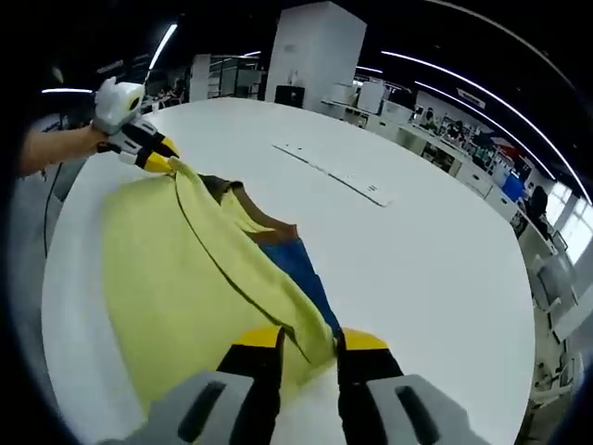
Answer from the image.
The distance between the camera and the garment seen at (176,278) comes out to 150 millimetres.
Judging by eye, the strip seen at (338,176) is 357 millimetres from the camera.
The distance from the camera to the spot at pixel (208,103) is 1031 millimetres.
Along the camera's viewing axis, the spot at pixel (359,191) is 330 millimetres out.
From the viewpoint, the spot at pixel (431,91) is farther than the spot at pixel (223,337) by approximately 3773 millimetres.
